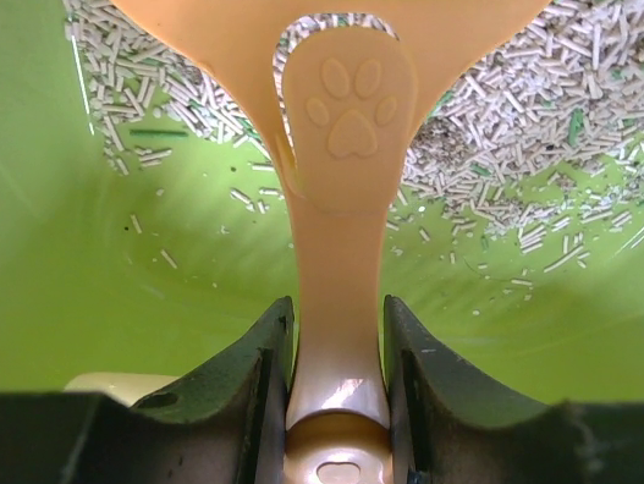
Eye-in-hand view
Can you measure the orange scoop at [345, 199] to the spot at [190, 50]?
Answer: 0.040 metres
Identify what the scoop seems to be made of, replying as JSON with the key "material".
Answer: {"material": "plastic"}
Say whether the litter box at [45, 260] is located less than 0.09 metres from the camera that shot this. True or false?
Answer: false
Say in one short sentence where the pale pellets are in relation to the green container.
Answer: The pale pellets are in the green container, scattered over its bottom.
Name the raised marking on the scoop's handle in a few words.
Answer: a paw print
